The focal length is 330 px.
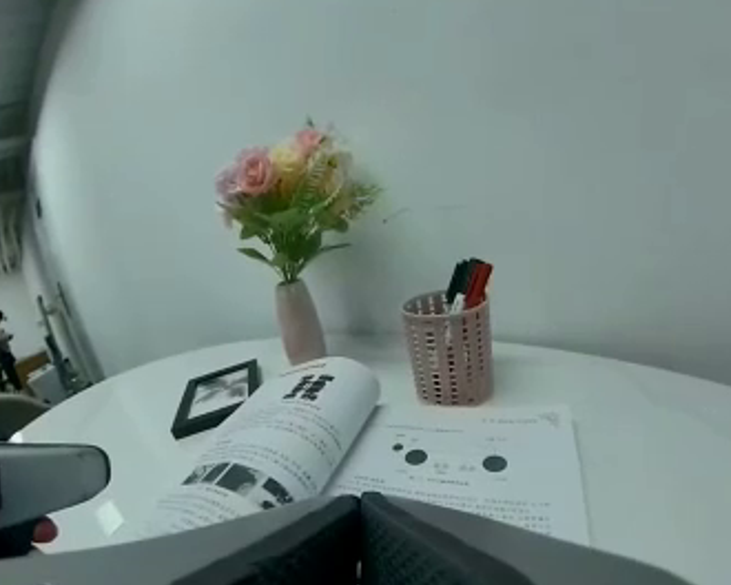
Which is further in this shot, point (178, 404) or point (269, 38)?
point (269, 38)

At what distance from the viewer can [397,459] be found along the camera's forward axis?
23.2 centimetres

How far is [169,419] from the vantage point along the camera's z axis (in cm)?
39.1

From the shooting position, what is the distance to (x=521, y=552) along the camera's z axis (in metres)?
0.057

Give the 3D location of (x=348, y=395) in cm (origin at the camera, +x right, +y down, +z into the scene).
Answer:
(-1.4, 8.8, 27.6)

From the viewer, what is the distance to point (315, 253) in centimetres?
39.9

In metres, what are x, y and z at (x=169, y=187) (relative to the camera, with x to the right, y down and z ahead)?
(-0.494, -0.278, 0.773)

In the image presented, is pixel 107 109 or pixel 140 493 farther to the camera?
pixel 107 109

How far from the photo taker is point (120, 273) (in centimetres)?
114.3

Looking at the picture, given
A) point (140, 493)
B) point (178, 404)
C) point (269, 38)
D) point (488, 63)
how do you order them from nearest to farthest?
point (140, 493)
point (488, 63)
point (178, 404)
point (269, 38)

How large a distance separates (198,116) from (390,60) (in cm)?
46.0

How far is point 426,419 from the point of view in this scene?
10.68 inches

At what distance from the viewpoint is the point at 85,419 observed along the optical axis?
0.432 m

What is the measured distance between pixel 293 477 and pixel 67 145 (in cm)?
195.1

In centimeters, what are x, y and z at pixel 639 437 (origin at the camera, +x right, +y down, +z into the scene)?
(21.8, 10.9, 20.8)

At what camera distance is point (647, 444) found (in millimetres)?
198

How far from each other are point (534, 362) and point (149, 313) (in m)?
1.195

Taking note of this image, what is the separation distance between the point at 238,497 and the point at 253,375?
0.290m

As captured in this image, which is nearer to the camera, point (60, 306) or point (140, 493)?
point (140, 493)

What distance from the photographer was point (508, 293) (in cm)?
41.0

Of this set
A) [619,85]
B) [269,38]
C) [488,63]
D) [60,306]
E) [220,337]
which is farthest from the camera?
[60,306]

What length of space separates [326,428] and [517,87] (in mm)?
407

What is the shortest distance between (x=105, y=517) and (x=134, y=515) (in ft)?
0.121
